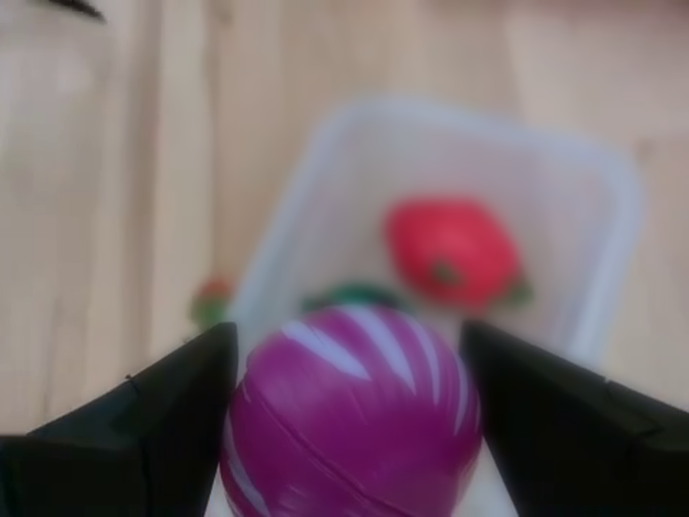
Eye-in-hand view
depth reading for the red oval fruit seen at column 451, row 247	207 millimeters.
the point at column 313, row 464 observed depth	73 millimeters.
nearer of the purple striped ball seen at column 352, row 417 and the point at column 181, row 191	The purple striped ball seen at column 352, row 417.
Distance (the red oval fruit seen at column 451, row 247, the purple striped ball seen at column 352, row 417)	143 millimeters.
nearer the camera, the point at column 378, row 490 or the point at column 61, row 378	The point at column 378, row 490.
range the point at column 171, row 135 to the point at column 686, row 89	306 millimeters.
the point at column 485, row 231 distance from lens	208 millimeters.
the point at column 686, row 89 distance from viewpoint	260 millimeters.
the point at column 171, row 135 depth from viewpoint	315 millimeters.
